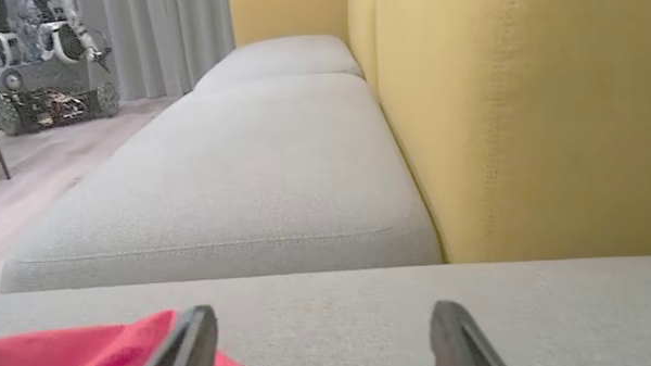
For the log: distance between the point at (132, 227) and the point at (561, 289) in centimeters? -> 49.6 cm
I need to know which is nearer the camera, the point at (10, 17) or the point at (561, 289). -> the point at (561, 289)
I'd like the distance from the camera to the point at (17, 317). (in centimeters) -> 42.6 cm
